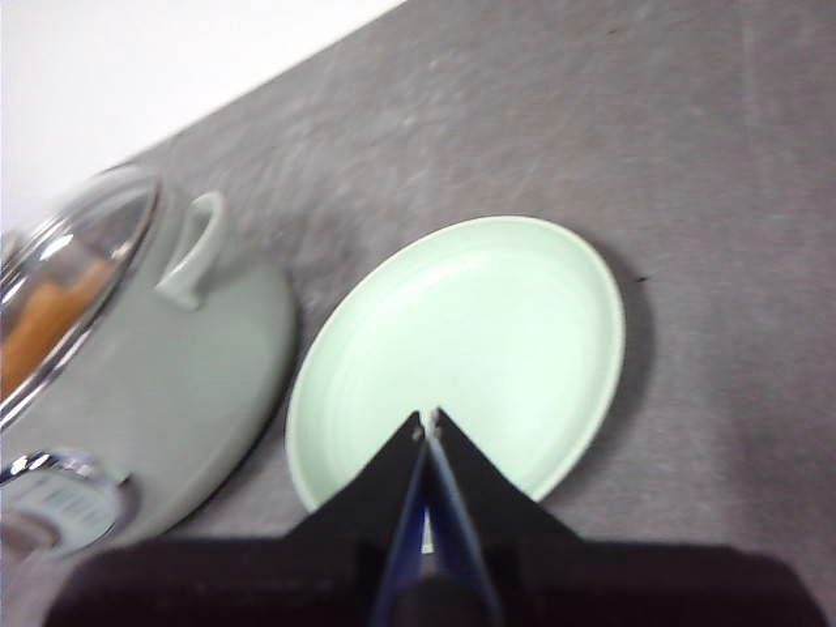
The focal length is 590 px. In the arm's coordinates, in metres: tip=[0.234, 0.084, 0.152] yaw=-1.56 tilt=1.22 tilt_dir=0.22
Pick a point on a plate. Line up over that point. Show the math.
Plate: at (457, 354)
Spot straight below the gripper: (611, 621)
Offset right in the image ≈ -0.052 m
Offset up in the image ≈ 0.147 m
Image right, in the arm's axes = (cos(yaw), sin(yaw)) = (cos(-1.56), sin(-1.56)) = (0.011, -1.000)
Image up, in the arm's axes = (-sin(yaw), cos(yaw)) = (1.000, 0.011)
Move = offset right × image right + offset up × image up = -0.052 × (0.011, -1.000) + 0.147 × (1.000, 0.011) = (0.146, 0.054) m
Target = tip + move = (0.234, 0.084) + (0.146, 0.054) = (0.380, 0.138) m
Distance to move = √(0.146² + 0.054²) = 0.156 m
Lined up to begin with (within 0.02 m)? 0.156 ≥ 0.02, so no
